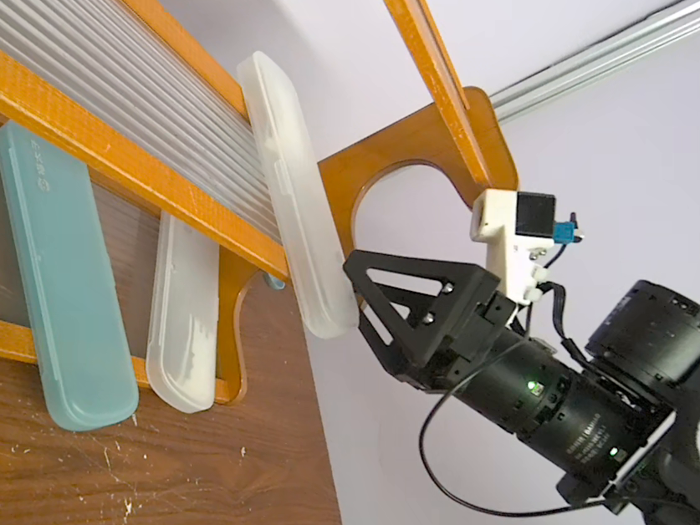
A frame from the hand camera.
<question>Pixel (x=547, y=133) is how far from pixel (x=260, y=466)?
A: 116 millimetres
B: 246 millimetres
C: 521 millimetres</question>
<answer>C</answer>
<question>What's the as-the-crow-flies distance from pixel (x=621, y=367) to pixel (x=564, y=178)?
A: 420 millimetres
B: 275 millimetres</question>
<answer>A</answer>
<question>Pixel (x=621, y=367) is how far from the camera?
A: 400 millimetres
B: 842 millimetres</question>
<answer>A</answer>
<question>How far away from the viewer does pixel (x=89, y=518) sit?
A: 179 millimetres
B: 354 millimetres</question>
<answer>B</answer>
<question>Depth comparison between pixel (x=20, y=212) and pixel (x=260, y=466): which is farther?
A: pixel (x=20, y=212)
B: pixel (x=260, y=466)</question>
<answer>B</answer>
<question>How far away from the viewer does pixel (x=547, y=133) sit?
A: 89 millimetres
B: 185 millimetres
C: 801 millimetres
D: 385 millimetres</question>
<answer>C</answer>
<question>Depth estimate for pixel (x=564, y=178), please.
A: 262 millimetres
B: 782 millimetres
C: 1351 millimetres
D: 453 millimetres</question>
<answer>B</answer>
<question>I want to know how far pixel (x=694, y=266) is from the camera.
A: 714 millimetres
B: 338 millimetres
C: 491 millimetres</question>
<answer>A</answer>
